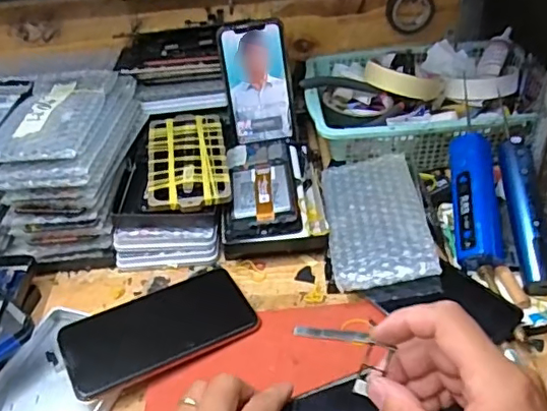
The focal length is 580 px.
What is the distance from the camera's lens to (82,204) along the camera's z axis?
522mm

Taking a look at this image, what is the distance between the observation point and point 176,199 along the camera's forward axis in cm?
54.3

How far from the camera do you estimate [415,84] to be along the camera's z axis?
2.136 ft

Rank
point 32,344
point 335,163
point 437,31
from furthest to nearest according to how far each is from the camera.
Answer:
point 437,31 → point 335,163 → point 32,344

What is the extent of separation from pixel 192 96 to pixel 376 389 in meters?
0.427

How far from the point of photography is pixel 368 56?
0.712 metres

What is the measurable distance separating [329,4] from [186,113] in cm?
21.4

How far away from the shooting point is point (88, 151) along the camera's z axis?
52.2 centimetres

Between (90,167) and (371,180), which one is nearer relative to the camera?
(90,167)

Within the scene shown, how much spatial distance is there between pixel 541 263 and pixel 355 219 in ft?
0.538

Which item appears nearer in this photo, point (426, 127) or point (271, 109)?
point (426, 127)

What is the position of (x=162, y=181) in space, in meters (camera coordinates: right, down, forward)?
(-0.109, -0.023, 0.566)

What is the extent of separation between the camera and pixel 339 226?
0.547 metres

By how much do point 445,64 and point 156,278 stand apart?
421 mm

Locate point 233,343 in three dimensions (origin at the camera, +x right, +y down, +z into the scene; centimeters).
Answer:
(-3.3, 11.3, 47.6)

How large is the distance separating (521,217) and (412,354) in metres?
0.243

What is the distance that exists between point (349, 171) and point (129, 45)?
0.293 meters

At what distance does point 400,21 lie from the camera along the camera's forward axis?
685mm

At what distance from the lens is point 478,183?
53.2 centimetres

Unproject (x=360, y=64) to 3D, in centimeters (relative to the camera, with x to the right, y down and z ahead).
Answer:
(10.5, -17.1, 70.1)

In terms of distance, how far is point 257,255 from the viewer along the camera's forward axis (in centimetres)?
56.4

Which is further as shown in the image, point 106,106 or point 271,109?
point 271,109

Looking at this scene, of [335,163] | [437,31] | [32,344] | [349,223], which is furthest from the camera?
[437,31]
